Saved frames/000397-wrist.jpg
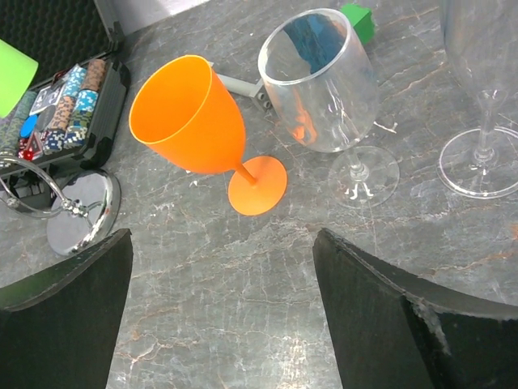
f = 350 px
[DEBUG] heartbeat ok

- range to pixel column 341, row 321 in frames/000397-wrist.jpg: 118 millimeters
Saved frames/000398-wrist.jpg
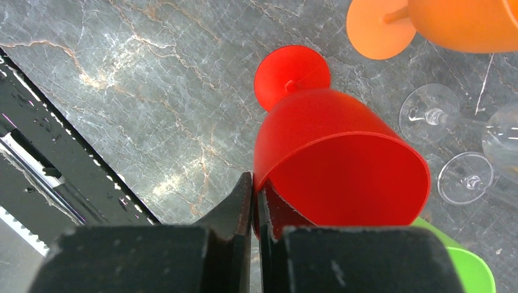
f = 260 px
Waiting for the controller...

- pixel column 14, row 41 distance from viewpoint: 245 millimeters
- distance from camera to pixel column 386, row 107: 287 millimeters
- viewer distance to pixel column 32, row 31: 244 millimeters
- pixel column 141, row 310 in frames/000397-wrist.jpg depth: 405 millimeters
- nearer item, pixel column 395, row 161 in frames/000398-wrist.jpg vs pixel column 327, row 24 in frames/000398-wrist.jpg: pixel column 395, row 161 in frames/000398-wrist.jpg
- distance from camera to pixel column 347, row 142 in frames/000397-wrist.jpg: 252 millimeters
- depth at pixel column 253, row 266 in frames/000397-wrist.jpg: 367 millimeters
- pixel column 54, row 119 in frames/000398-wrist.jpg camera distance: 265 millimeters
